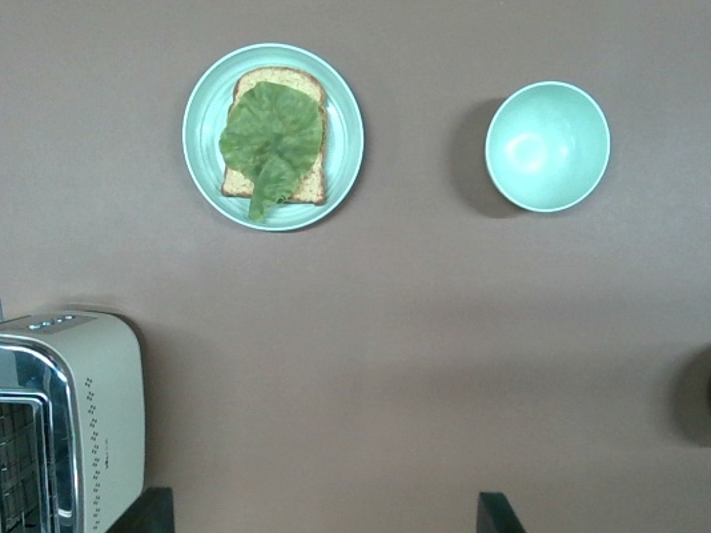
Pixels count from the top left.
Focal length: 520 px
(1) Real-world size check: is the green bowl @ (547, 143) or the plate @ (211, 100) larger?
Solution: plate
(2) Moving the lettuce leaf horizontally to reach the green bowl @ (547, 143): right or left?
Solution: right
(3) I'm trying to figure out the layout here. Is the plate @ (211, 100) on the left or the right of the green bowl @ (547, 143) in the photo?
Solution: left
